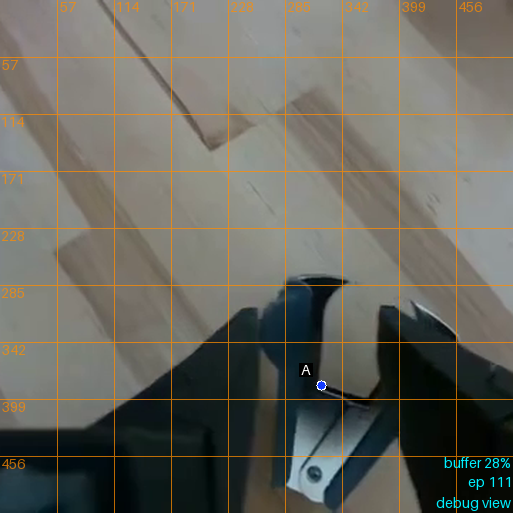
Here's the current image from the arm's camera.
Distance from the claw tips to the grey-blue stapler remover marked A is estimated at 24 mm.
